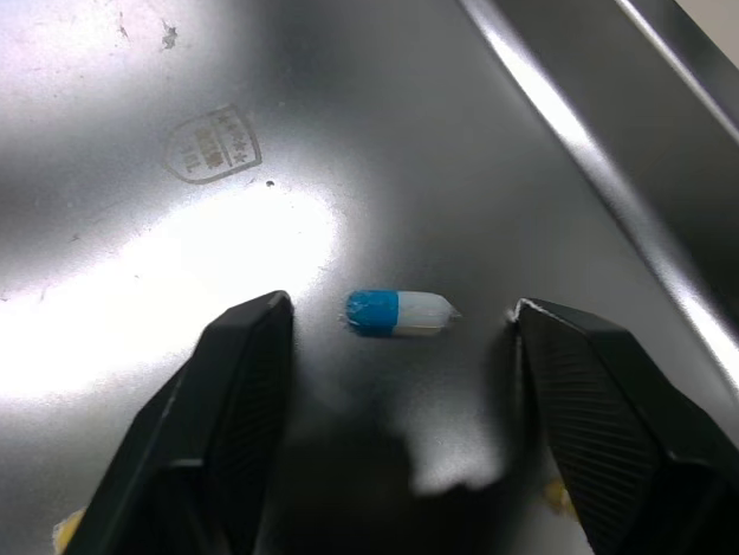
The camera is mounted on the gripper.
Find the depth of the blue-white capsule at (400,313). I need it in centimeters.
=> Estimated at 9.9 centimeters.
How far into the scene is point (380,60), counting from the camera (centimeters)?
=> Approximately 12.8 centimeters.
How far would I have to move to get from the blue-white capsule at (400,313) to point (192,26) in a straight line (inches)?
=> Just about 3.9 inches.
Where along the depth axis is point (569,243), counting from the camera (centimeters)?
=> Around 11.4 centimeters.
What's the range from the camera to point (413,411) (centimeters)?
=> Point (413,411) sits about 9.9 centimeters away.
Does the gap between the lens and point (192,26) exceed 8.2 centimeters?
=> Yes
